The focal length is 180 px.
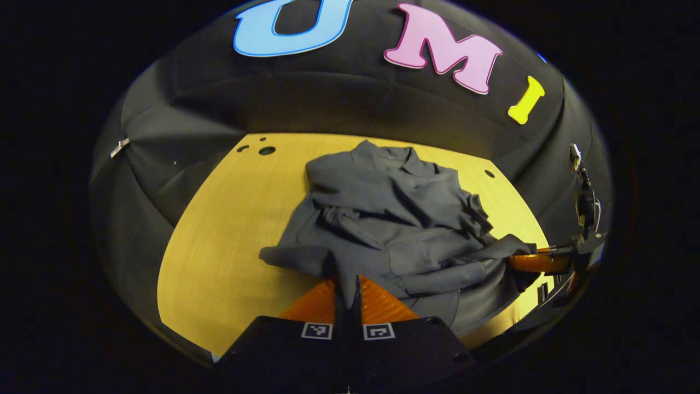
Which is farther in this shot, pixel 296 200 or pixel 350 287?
pixel 296 200

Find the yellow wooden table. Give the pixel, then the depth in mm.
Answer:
(229, 230), 281 mm

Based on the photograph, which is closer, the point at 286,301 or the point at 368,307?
the point at 368,307

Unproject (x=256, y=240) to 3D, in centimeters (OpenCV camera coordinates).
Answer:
(-16.7, 7.9, 27.6)

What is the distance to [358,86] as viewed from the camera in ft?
1.243

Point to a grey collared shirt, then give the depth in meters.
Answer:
(394, 213), 0.300 meters

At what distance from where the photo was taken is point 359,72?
335mm

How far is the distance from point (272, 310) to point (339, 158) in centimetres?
38.9

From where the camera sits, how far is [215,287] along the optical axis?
194 mm

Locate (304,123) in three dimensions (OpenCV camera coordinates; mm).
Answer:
(-149, -290, 509)

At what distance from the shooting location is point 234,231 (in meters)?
0.280

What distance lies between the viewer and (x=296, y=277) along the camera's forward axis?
0.786 ft

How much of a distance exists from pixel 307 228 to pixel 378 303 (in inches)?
8.90

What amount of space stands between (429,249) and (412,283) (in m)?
0.110

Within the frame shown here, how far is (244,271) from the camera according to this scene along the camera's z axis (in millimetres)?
230

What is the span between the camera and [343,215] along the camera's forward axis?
0.286 metres

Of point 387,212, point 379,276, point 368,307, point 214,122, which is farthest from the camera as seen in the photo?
point 214,122

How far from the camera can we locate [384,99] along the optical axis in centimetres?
41.7

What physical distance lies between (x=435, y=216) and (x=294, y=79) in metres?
0.507
